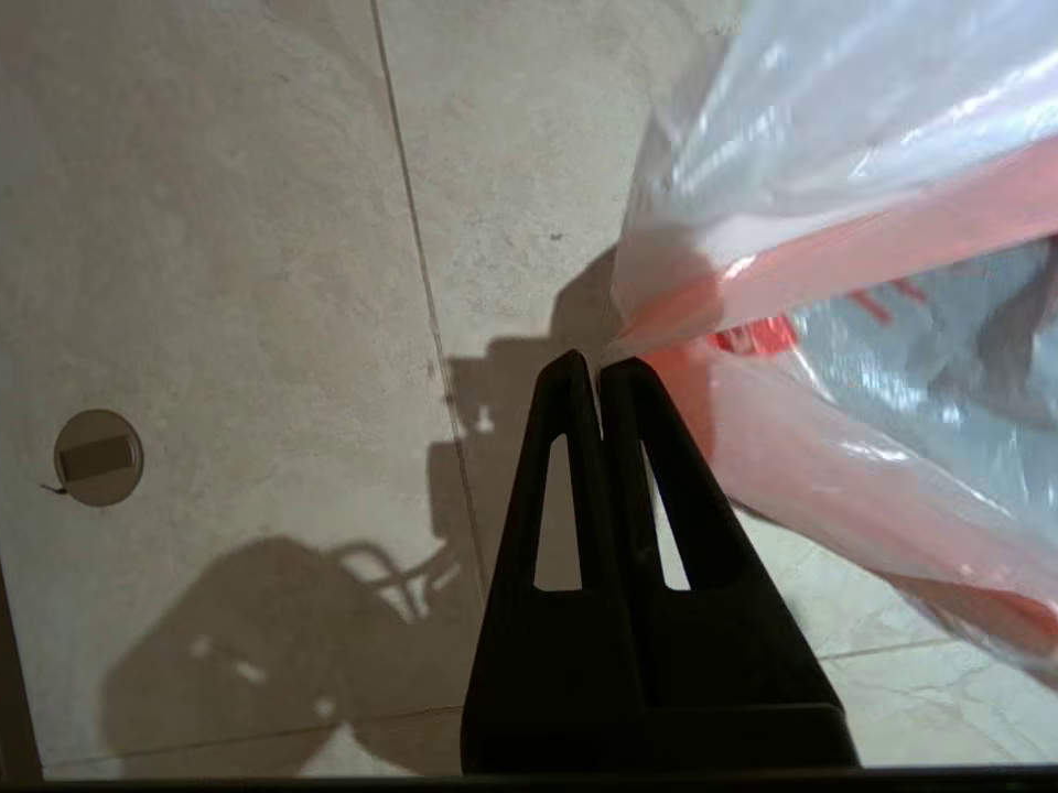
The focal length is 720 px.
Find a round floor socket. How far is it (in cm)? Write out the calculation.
Position in the image: (97, 456)
Endpoints: (98, 409), (98, 507)
Span in pixels = 507 - 409 = 98 px
Real span ≈ 6.0 cm
Distance from the camera = focal length * real span / span in pixels = 720 * 6.0 / 98 = 44.1 cm
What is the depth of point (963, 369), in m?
0.23
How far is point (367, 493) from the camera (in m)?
0.41
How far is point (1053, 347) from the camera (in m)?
0.22
